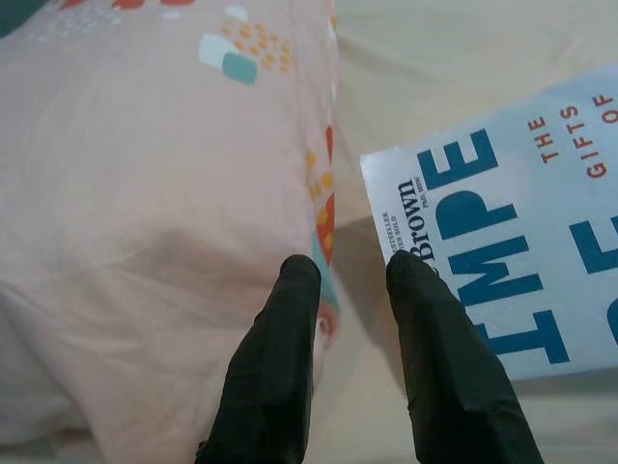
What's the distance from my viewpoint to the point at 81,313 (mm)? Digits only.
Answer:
147
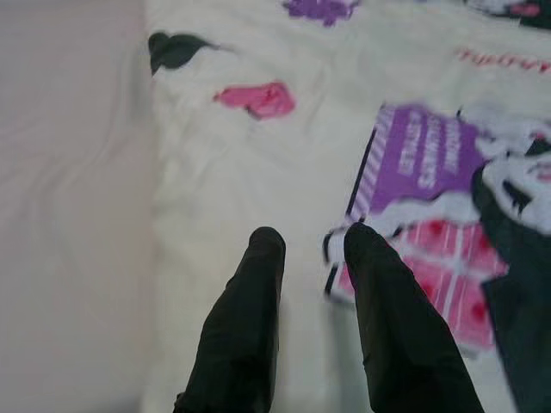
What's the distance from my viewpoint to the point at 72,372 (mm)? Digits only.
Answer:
219
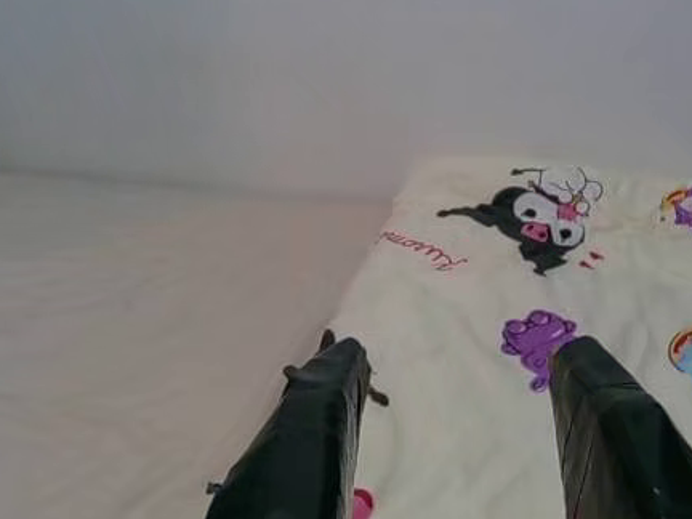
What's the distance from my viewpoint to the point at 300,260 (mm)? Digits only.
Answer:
969
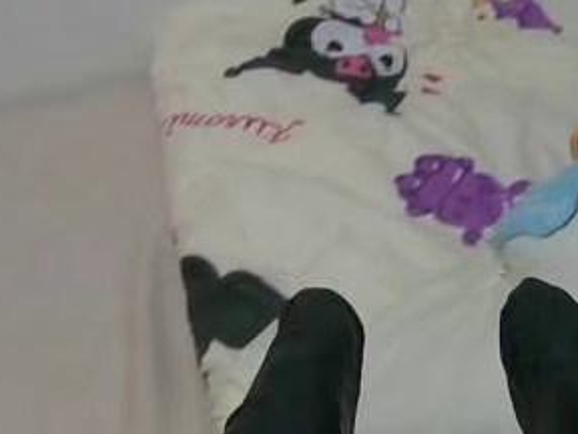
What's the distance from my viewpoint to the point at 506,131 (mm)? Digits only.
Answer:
800
